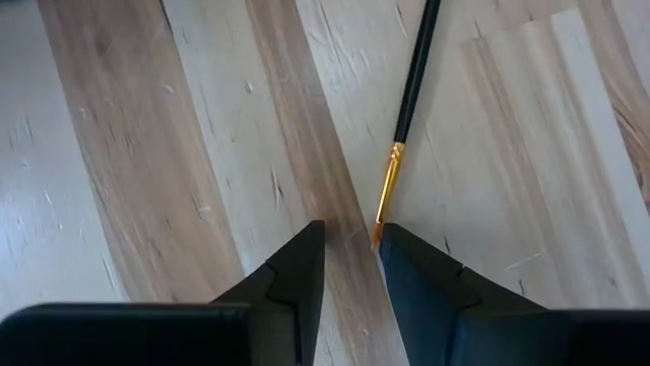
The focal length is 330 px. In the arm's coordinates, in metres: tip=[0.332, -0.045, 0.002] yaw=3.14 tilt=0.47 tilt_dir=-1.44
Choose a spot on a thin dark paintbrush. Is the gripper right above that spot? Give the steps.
Thin dark paintbrush: pixel (430, 16)
Spot straight below the gripper: (357, 243)
Error right in the image ≈ 0.025 m
Error up in the image ≈ 0.073 m
Image right, in the arm's axes = (cos(yaw), sin(yaw)) = (cos(3.14), sin(3.14)) = (-1.000, 0.002)
Image up, in the arm's axes = (-sin(yaw), cos(yaw)) = (-0.002, -1.000)
Move = error right × image right + error up × image up = 0.025 × (-1.000, 0.002) + 0.073 × (-0.002, -1.000) = (-0.025, -0.073) m
Target = tip + move = (0.332, -0.045) + (-0.025, -0.073) = (0.307, -0.118) m
Distance to move = √((-0.025)² + (-0.073)²) = 0.077 m
Lined up (within 0.02 m)? 0.077 ≥ 0.02, so no
